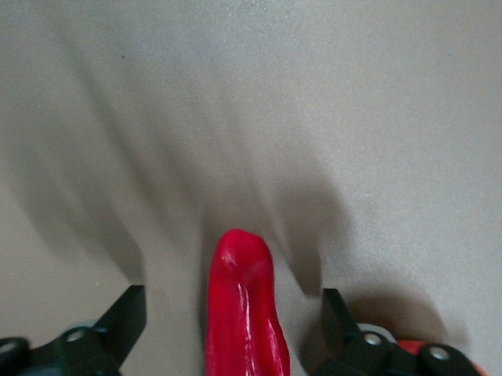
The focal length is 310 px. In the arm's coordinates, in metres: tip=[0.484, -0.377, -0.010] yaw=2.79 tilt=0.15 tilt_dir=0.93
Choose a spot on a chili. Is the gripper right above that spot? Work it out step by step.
Chili: pixel (244, 314)
Going straight down, the gripper lands at: (234, 306)
Gap right in the picture: about 0.007 m
Gap up in the picture: about 0.014 m, after correcting for the viewing angle (in raw pixels, the point is below the landing spot)
Picture right, in the arm's axes = (cos(yaw), sin(yaw)) = (cos(2.79), sin(2.79)) = (-0.939, 0.344)
Picture up, in the arm's axes = (-sin(yaw), cos(yaw)) = (-0.344, -0.939)
Move = gap right * picture right + gap up * picture up = 0.007 * (-0.939, 0.344) + 0.014 * (-0.344, -0.939) = (-0.011, -0.011) m
Target = tip + move = (0.484, -0.377) + (-0.011, -0.011) = (0.473, -0.388) m
Length of the move = sqrt((-0.011)^2 + (-0.011)^2) = 0.016 m
Lined up (within 0.02 m)? 0.016 < 0.02, so yes
